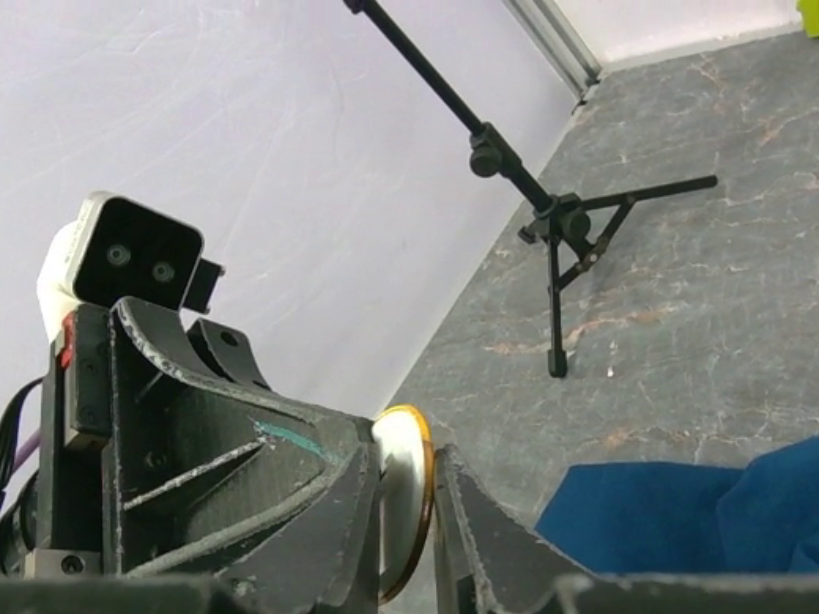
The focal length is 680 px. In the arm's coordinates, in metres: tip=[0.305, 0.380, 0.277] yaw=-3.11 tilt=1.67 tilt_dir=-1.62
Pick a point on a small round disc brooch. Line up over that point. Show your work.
Small round disc brooch: at (400, 510)
Going straight down, the gripper lands at: (408, 456)
Offset right in the picture ≈ -0.001 m
Offset up in the picture ≈ -0.014 m
Picture right, in the arm's axes = (cos(yaw), sin(yaw)) = (cos(-3.11), sin(-3.11)) = (-1.000, -0.032)
Picture up, in the arm's axes = (-sin(yaw), cos(yaw)) = (0.032, -1.000)
Move = offset right × picture right + offset up × picture up = -0.001 × (-1.000, -0.032) + (-0.014) × (0.032, -1.000) = (0.001, 0.014) m
Goal = tip + move = (0.305, 0.380) + (0.001, 0.014) = (0.306, 0.394) m
Distance to move = √(0.001² + 0.014²) = 0.014 m
Lined up before the move (within 0.02 m)? 0.014 < 0.02, so yes
